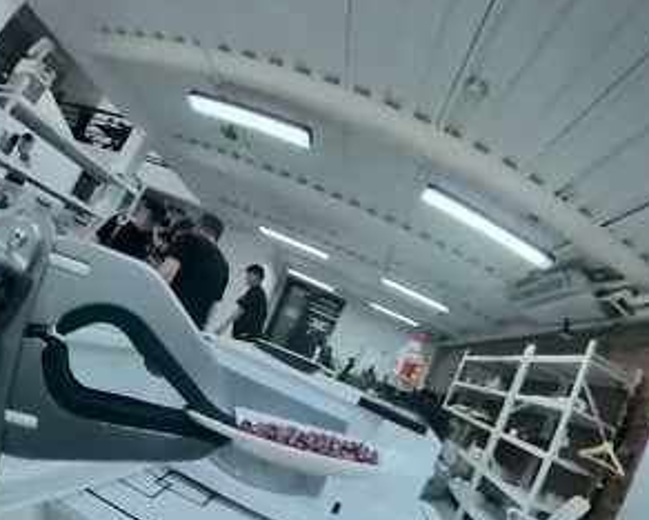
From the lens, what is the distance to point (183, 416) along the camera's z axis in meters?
0.147

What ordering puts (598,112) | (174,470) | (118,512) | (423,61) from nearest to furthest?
(118,512), (174,470), (598,112), (423,61)

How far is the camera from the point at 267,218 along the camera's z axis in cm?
530.7

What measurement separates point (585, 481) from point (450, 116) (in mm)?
2952

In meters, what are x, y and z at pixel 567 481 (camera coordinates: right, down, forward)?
(1.979, 1.717, 1.858)

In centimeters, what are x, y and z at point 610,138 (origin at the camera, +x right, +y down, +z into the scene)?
(158.6, -84.3, 159.7)

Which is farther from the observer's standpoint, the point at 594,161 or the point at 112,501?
the point at 594,161

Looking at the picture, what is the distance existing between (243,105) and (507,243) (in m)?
2.349

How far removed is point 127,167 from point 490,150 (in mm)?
3852

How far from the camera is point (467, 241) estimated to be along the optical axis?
3.640m

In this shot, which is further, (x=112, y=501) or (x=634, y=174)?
(x=634, y=174)

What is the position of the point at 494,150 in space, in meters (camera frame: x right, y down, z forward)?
(1.172, -0.856, 2.302)

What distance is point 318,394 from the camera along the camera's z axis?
1.580ft

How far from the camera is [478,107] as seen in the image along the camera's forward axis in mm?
2068

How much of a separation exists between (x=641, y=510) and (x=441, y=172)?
9.340ft

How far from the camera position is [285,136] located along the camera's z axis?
9.267ft

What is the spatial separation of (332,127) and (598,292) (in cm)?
284.1

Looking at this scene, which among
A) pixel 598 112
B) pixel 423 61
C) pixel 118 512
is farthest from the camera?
pixel 423 61

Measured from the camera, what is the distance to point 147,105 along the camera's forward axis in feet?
12.670

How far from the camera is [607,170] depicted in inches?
69.90

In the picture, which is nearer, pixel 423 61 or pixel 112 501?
pixel 112 501

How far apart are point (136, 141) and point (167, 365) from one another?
186.04 inches

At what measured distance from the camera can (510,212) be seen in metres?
2.780
